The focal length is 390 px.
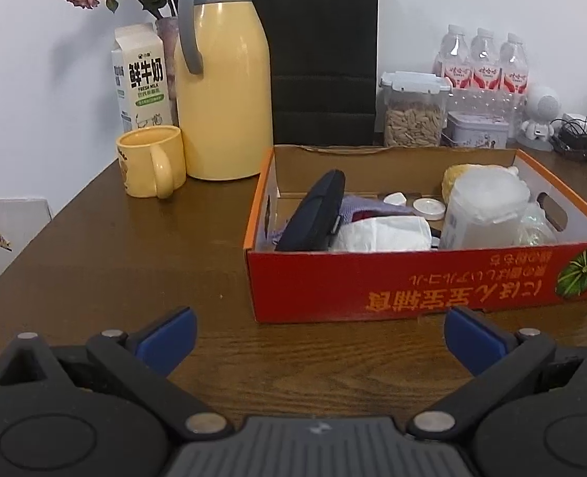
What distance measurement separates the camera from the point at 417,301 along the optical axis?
0.288 m

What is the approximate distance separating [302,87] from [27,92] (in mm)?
682

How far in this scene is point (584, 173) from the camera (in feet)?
1.833

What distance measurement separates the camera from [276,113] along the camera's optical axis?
63.4cm

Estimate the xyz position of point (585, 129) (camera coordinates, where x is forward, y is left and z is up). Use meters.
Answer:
(0.613, -0.596, 0.216)

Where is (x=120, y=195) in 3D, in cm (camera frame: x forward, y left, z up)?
(52.0, 24.9, 5.8)

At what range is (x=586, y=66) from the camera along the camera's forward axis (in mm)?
612

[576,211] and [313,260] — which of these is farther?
[576,211]

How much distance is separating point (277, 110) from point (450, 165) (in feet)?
1.020

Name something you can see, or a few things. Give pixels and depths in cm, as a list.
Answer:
- black case (317,211): 32.7 cm
- orange cardboard box (429,290): 28.1 cm

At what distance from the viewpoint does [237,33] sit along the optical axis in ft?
1.495

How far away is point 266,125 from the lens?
0.547 metres

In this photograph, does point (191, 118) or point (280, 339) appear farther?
point (191, 118)

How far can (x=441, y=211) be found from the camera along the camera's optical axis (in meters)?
0.435

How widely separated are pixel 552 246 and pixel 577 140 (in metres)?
0.566

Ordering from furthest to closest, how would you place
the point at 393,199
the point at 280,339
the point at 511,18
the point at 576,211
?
1. the point at 511,18
2. the point at 393,199
3. the point at 576,211
4. the point at 280,339

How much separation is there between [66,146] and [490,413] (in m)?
0.974

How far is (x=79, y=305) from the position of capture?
1.073 feet
